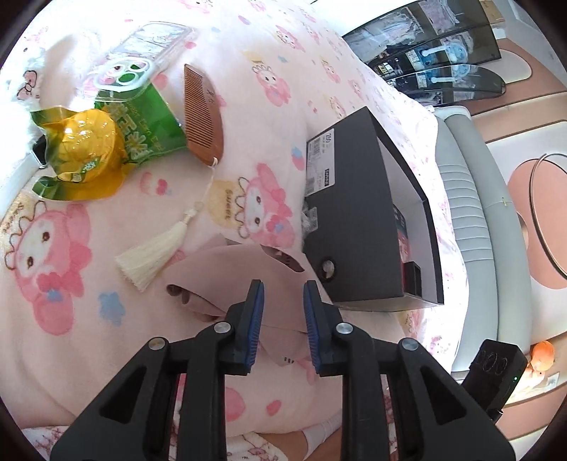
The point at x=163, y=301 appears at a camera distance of 123 mm.
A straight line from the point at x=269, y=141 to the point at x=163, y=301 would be 191 mm long.
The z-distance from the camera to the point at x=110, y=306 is 95 mm.
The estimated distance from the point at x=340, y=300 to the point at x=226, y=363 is 139 mm.
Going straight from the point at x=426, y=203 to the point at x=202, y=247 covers 462 mm.
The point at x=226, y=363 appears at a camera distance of 66 mm.
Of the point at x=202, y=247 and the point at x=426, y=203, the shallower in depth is the point at x=202, y=247.
